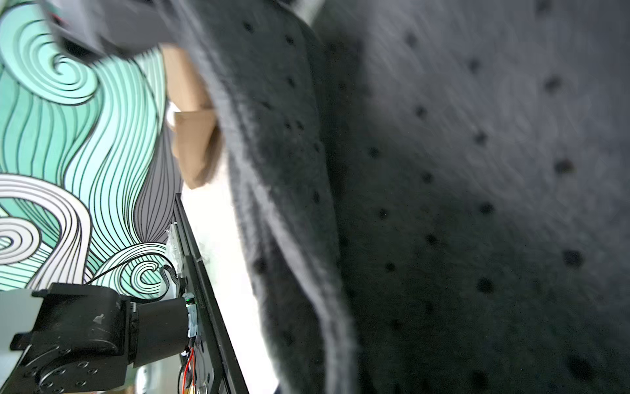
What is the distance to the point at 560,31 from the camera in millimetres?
64

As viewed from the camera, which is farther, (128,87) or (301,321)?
(128,87)

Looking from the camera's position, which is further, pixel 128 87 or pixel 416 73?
pixel 128 87

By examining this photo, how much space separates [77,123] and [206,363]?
0.433 metres

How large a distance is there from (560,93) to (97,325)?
1.213 feet

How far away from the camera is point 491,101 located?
74 millimetres

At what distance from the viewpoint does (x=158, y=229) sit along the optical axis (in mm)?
495

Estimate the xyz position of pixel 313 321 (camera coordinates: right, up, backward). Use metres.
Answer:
(-0.002, -0.043, -0.082)

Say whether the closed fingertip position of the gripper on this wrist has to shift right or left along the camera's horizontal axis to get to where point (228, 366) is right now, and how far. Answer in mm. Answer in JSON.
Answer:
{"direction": "left", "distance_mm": 87}

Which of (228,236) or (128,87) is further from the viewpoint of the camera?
(128,87)

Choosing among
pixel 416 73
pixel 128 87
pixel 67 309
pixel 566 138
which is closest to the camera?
pixel 566 138

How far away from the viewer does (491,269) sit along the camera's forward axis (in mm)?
75

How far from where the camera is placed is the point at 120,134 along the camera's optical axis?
410 mm

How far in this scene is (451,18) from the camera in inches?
3.28

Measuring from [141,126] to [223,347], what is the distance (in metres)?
0.409

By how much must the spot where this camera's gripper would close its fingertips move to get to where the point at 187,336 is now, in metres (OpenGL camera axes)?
(-0.162, -0.111, -0.177)

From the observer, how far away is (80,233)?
1.402 ft

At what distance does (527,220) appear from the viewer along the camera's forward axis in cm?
6.8

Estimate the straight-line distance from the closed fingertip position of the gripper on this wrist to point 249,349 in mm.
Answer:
142

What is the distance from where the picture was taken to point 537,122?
6.6 cm

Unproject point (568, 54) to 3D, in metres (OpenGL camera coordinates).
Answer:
(0.071, 0.037, -0.062)

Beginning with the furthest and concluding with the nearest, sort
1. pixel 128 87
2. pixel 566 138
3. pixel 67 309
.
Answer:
pixel 128 87 → pixel 67 309 → pixel 566 138

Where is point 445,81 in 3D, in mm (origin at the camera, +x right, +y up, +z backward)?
(48, 40, -83)

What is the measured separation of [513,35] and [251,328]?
238 mm

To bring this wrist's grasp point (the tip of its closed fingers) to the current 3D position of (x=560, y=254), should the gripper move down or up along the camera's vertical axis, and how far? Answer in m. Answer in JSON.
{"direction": "up", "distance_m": 0.035}

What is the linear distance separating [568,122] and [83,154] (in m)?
0.593

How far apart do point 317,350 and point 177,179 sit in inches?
19.94
